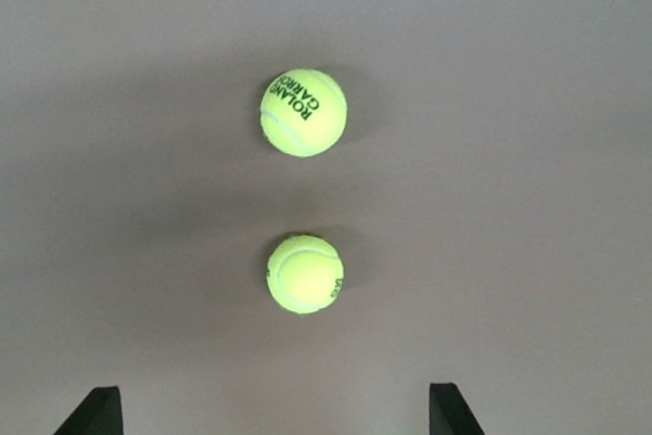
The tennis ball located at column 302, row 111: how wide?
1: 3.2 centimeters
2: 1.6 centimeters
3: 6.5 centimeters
3
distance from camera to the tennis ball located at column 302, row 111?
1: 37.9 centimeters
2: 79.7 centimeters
1
